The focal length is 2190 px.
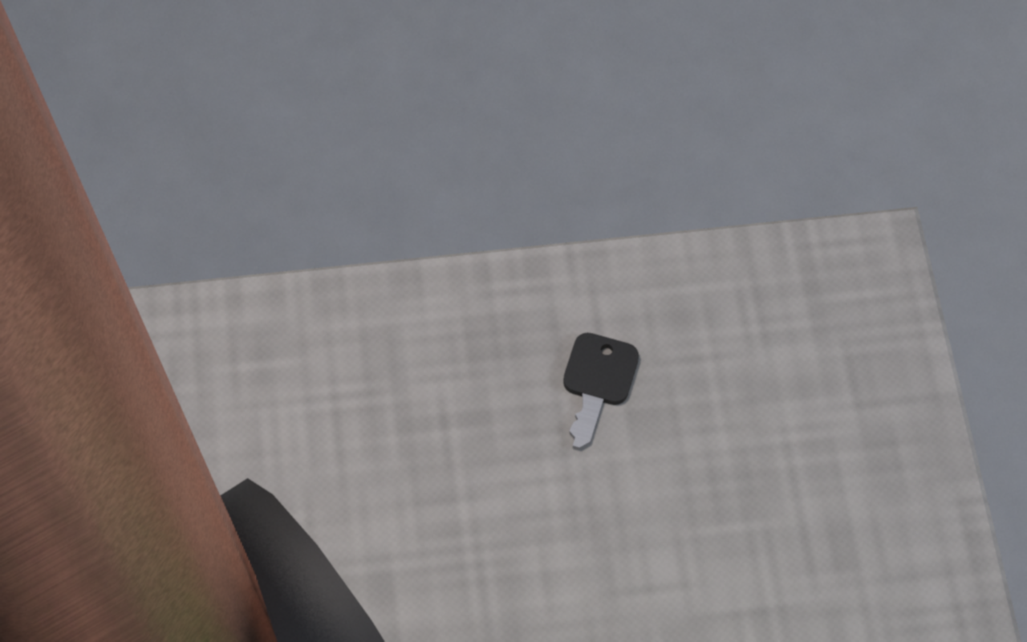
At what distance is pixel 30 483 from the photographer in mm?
400

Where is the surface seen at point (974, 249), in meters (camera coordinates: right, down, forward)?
(0.361, -0.056, 1.718)

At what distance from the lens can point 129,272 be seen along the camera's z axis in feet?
5.568

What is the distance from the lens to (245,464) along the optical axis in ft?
2.300

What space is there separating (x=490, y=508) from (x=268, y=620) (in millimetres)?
204

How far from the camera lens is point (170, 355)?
0.718m

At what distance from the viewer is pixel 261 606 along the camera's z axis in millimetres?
491

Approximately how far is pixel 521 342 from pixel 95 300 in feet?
1.084

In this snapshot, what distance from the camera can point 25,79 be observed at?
14.70 inches

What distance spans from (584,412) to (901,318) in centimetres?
11.2

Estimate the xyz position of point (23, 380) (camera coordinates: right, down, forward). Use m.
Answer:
(-0.086, 0.011, 0.386)

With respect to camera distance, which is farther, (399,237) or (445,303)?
(399,237)

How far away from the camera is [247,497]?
0.536 meters

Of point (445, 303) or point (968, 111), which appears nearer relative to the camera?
point (445, 303)

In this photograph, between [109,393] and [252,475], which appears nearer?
[109,393]

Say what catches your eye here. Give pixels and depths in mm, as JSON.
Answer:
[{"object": "key", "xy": [598, 379], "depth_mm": 713}]

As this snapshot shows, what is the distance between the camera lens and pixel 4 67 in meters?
0.365

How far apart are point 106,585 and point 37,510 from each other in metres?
0.029
